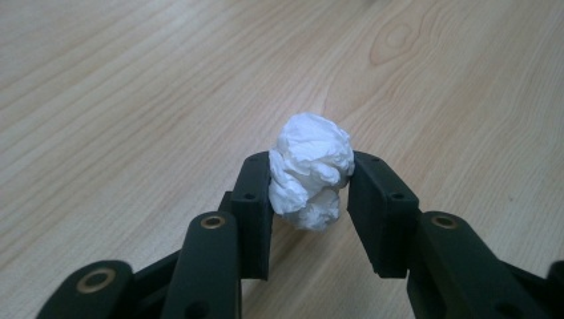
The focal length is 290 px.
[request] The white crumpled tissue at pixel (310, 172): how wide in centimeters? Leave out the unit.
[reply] 3
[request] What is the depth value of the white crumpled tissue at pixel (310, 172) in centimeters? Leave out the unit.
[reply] 9
